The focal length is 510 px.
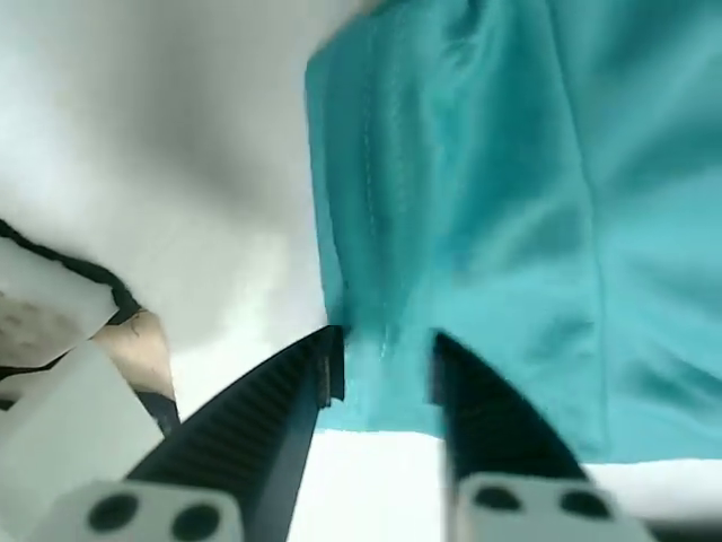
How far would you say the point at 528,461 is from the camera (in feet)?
0.286

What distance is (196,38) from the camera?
0.393ft

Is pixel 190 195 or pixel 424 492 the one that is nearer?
pixel 190 195

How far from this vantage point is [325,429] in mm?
172

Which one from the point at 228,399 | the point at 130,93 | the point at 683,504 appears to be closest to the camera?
the point at 228,399

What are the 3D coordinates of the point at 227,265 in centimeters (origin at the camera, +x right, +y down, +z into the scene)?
(-4.2, -0.2, 14.8)

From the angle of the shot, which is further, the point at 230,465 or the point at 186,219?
the point at 186,219

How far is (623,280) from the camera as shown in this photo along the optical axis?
12.9 cm

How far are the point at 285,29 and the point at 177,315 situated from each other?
0.301 ft

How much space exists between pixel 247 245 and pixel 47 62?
0.067 m

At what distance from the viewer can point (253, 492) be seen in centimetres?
8.1

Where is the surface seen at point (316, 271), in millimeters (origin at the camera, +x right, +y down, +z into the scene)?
(-15, 0, 145)

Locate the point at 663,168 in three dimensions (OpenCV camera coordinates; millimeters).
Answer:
(68, -24, 118)

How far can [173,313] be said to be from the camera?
16.0cm

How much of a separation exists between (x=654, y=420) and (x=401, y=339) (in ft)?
0.262

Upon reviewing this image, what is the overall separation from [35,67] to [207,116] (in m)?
0.046

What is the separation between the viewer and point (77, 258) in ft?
0.510

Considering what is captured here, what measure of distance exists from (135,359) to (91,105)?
0.081m

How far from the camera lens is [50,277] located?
5.66 inches

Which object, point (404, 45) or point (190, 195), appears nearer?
point (404, 45)

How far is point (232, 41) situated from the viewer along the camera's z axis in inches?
4.67

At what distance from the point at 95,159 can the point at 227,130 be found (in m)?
0.040

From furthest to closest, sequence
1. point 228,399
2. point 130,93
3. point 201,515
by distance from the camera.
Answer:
point 130,93, point 228,399, point 201,515
